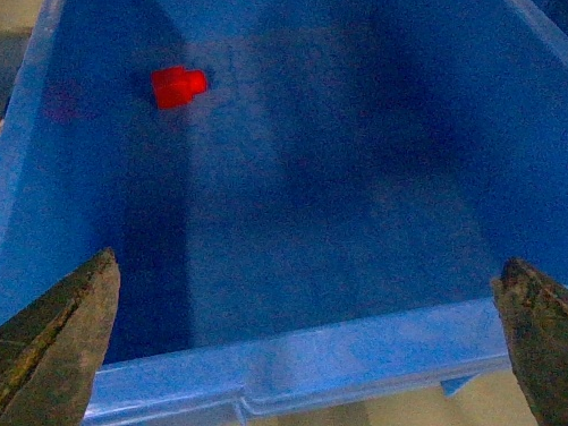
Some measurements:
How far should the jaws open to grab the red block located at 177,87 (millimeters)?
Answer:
I'd estimate 61 mm.
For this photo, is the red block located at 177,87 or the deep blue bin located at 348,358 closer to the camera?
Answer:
That would be the deep blue bin.
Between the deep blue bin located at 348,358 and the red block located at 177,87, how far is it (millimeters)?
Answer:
roughly 391 mm
